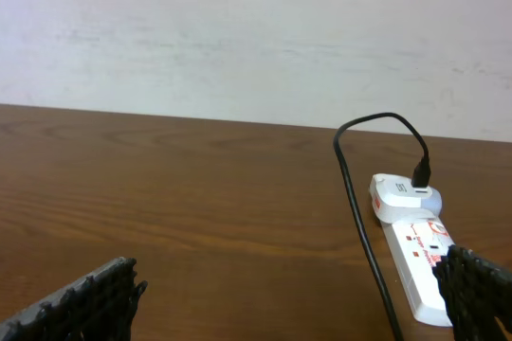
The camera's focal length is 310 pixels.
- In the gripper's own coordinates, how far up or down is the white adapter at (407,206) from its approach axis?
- Down 10.2 cm.
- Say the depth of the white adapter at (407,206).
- 32.9 cm.
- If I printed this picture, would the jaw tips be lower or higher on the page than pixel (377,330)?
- Higher.
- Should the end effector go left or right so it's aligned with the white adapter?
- Right.
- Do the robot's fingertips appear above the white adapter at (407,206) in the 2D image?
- No.
